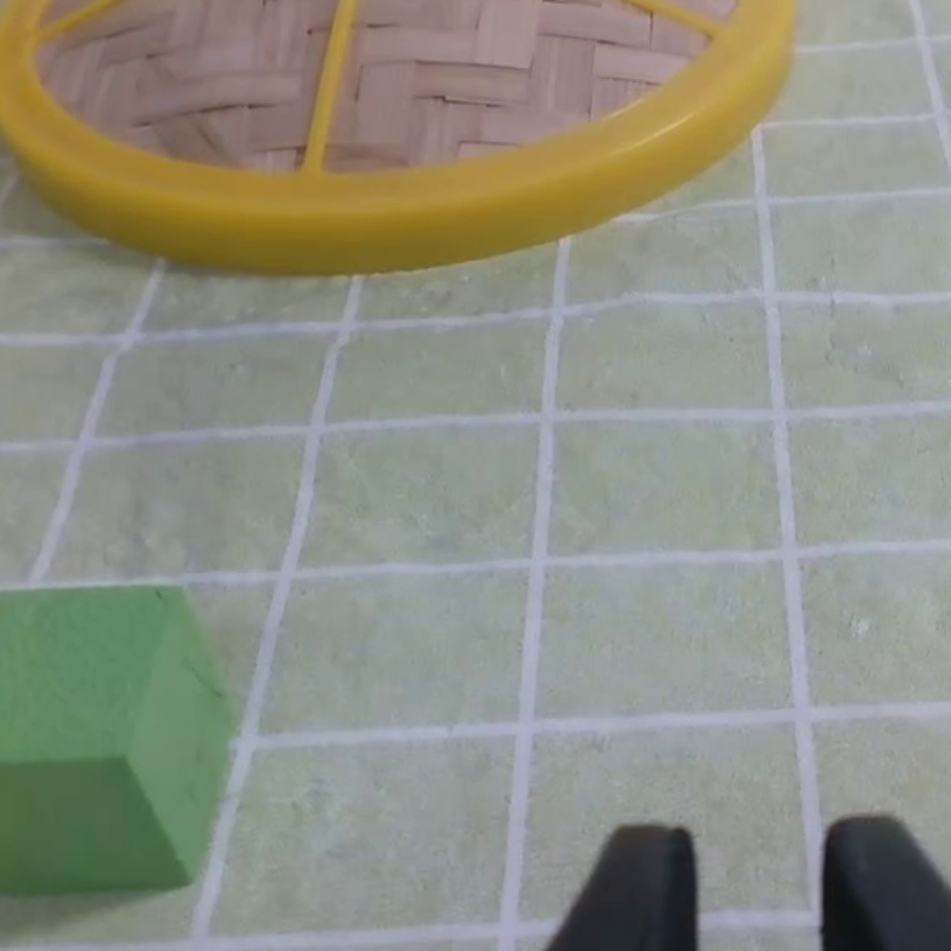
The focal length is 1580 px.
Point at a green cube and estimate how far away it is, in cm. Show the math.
Location: (74, 725)
Edges: (61, 591), (74, 890)
Span in the image = √((74 − 61)² + (890 − 591)²) = 299 px
Actual span ≈ 4.8 cm
Depth = focal length × actual span / span in the image = 1580 × 4.8 / 299 = 25.4 cm
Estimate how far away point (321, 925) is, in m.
0.25
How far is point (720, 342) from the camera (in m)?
0.36
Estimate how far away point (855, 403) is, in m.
0.34
